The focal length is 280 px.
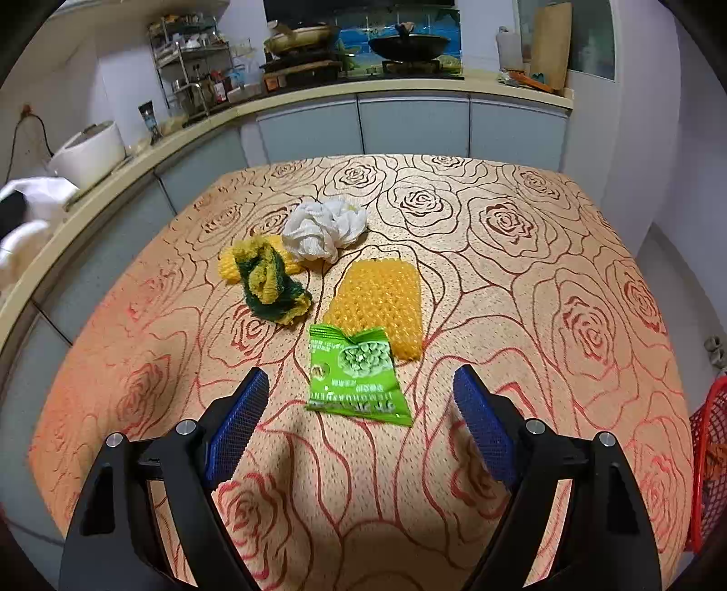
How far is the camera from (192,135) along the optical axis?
0.58 meters

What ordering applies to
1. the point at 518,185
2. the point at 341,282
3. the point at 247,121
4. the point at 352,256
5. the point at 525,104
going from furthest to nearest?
the point at 247,121 > the point at 525,104 > the point at 518,185 > the point at 352,256 > the point at 341,282

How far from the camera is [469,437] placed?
131 millimetres

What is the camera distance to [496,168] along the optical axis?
35.1 centimetres

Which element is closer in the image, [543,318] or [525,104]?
[543,318]

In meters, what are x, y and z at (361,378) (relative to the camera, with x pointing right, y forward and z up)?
(0.000, 0.141, -0.041)

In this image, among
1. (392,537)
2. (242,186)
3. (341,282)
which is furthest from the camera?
(242,186)

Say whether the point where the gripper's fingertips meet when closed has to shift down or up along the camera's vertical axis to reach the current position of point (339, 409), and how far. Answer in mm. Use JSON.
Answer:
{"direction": "down", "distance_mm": 24}

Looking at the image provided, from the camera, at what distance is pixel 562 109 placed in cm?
59.9

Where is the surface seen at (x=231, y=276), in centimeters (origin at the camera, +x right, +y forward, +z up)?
(-11.8, 23.4, 2.0)

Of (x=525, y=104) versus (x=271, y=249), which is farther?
(x=525, y=104)

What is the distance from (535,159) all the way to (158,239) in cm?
111.2

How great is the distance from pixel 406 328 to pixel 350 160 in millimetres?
342

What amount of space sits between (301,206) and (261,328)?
4.04 inches

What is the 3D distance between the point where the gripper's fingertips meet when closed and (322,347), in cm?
3.7

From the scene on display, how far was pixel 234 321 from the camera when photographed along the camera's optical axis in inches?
8.28

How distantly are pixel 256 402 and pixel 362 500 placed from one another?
7.6 cm

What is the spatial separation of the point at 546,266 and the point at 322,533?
259 millimetres

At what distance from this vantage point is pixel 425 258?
23.2 cm

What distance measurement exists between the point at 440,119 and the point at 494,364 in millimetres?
872

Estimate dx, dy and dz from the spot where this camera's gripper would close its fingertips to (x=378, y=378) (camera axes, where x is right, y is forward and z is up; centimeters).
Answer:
(0.7, 0.7, -0.3)

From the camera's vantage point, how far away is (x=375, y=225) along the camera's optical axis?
27.3 cm

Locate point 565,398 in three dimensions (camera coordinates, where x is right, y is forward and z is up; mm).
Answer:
(127, 132, -62)

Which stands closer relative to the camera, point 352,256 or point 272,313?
point 272,313

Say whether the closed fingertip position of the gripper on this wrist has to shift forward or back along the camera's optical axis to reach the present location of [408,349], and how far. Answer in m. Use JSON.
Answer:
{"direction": "forward", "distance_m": 0.032}

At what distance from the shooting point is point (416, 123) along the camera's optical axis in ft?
2.53

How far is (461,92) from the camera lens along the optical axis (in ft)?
2.19
